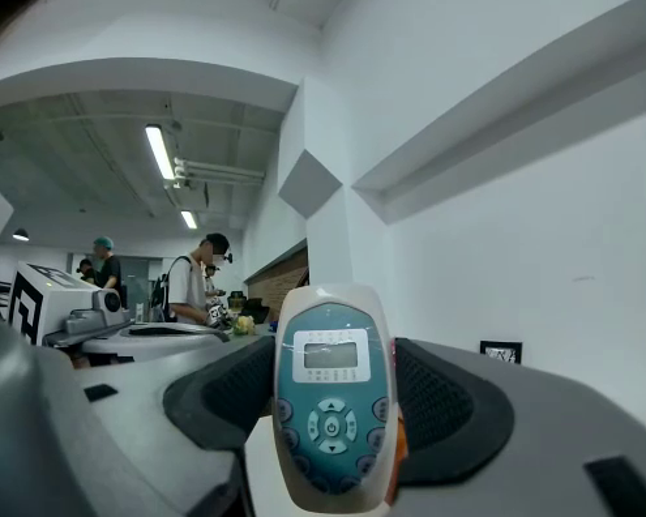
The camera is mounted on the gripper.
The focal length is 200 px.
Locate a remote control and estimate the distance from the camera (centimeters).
[332, 414], 7.0 cm
